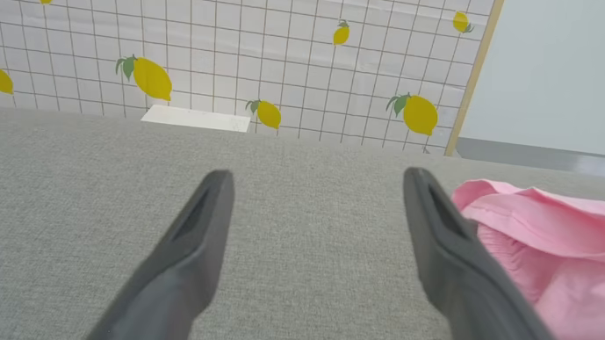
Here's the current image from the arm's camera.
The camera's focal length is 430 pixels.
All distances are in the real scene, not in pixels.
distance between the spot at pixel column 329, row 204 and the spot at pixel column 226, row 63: 61.6 centimetres
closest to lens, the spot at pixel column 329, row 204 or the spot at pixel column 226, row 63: the spot at pixel column 329, row 204
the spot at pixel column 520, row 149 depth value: 113.7 centimetres
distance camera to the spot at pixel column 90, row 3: 80.3 centimetres
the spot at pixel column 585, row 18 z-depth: 93.7 centimetres
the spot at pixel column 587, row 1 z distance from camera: 91.7 centimetres
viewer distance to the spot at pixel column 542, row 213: 26.2 centimetres
